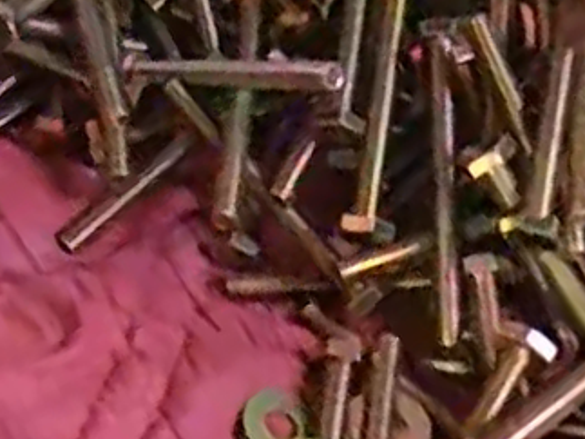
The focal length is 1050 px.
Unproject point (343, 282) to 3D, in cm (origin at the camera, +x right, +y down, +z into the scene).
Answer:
(1.6, 2.0, 34.0)

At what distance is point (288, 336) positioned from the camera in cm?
34.2

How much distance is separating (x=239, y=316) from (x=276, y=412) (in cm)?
3.4

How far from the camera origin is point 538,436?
312 millimetres

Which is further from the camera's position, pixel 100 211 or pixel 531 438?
pixel 100 211

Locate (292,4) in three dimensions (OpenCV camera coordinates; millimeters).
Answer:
(0, -77, 374)

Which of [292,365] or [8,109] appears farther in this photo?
[8,109]

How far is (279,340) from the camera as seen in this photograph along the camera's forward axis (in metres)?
0.34

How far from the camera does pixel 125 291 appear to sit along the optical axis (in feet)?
1.11

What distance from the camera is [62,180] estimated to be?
358mm

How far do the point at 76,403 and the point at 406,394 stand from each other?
0.10 meters

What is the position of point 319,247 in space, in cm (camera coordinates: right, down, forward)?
(0.9, 0.9, 34.7)

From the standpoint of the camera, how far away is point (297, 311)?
0.35 meters

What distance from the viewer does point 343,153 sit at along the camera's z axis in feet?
1.14

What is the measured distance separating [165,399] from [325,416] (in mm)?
50

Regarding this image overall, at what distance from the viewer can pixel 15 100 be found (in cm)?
37.8

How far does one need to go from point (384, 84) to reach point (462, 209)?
0.157 ft

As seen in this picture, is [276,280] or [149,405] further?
[276,280]

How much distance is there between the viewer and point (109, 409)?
0.31m

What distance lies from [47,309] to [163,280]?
1.58 inches

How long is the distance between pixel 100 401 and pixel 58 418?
13mm
